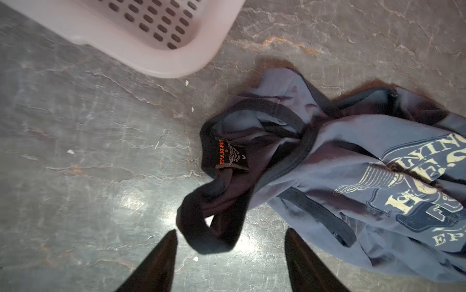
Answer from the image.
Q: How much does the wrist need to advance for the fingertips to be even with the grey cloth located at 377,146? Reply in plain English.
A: 4.9 inches more.
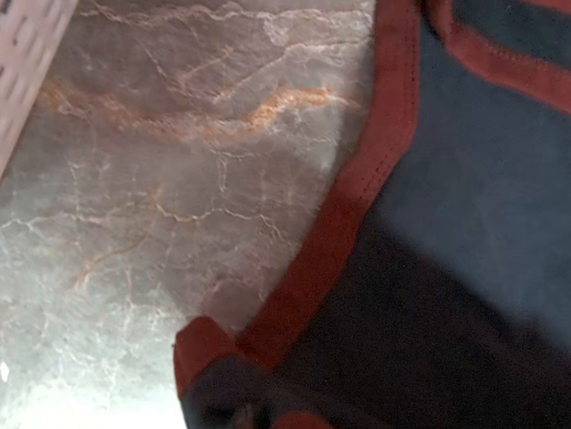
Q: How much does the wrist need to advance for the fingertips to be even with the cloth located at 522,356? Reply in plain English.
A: 1.8 inches more.
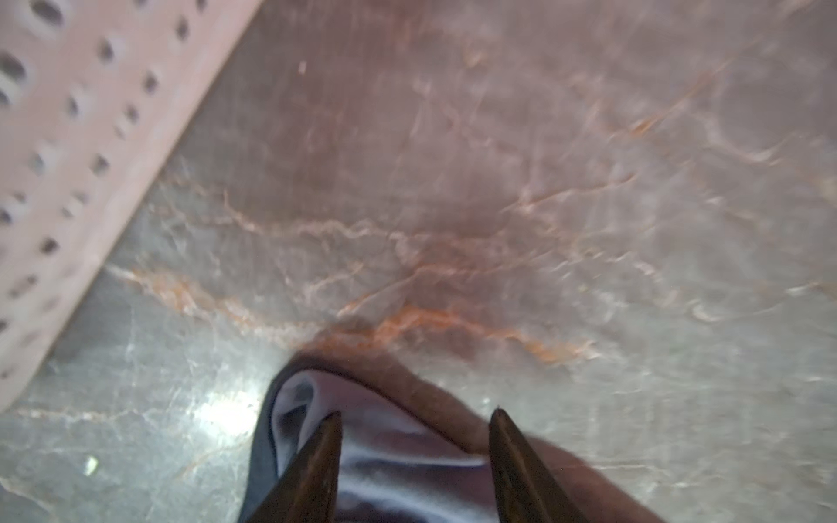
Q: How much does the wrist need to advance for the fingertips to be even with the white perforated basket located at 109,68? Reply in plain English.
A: 1.7 inches more.
